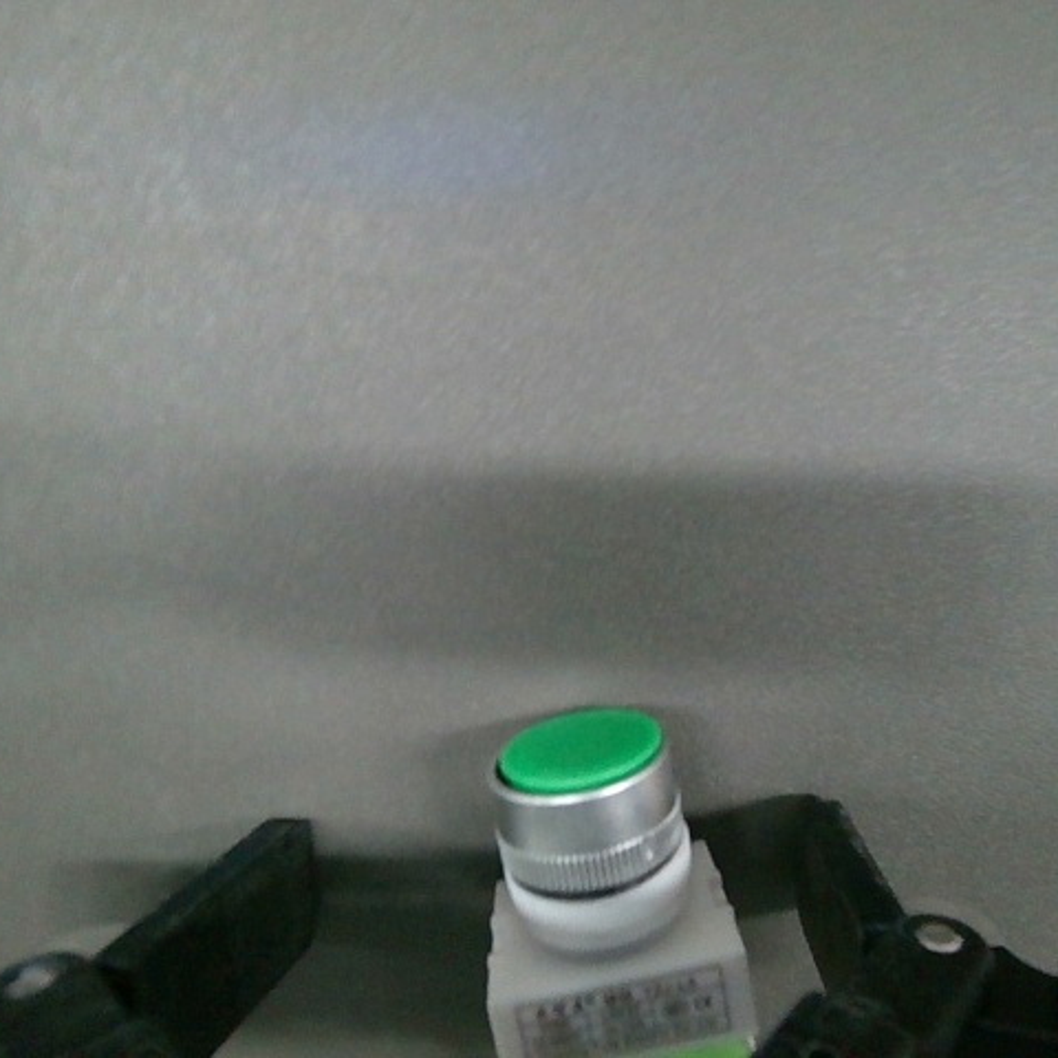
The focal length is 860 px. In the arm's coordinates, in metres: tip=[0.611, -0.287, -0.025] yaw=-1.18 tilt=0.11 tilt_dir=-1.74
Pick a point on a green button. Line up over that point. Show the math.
Green button: pixel (580, 750)
Spot straight below the gripper: (554, 861)
Error right in the image ≈ 0.005 m
Error up in the image ≈ 0.035 m
Image right, in the arm's axes = (cos(yaw), sin(yaw)) = (cos(-1.18), sin(-1.18)) = (0.381, -0.925)
Image up, in the arm's axes = (-sin(yaw), cos(yaw)) = (0.925, 0.381)
Move = error right · image right + error up · image up = 0.005 · (0.381, -0.925) + 0.035 · (0.925, 0.381) = (0.034, 0.009) m
New position = tip + move = (0.611, -0.287) + (0.034, 0.009) = (0.645, -0.278) m
Length of the move = √(0.034² + 0.009²) = 0.035 m
Lined up to begin with (within 0.02 m)? 0.035 ≥ 0.02, so no
